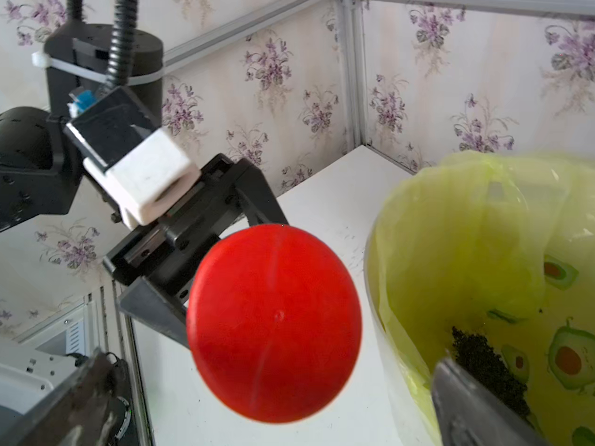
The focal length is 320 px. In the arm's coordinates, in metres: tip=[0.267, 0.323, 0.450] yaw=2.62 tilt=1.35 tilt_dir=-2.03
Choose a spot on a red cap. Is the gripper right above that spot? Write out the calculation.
Red cap: pixel (275, 310)
Where the gripper would land: (280, 398)
Error right in the image ≈ 0.002 m
Error up in the image ≈ 0.021 m
Image right, in the arm's axes = (cos(yaw), sin(yaw)) = (cos(2.62), sin(2.62)) = (-0.867, 0.498)
Image up, in the arm's axes = (-sin(yaw), cos(yaw)) = (-0.498, -0.867)
Move = error right × image right + error up × image up = 0.002 × (-0.867, 0.498) + 0.021 × (-0.498, -0.867) = (-0.012, -0.017) m
Goal = tip + move = (0.267, 0.323) + (-0.012, -0.017) = (0.255, 0.306) m
Distance to move = √((-0.012)² + (-0.017)²) = 0.021 m
Lined up (within 0.02 m)? 0.021 ≥ 0.02, so no
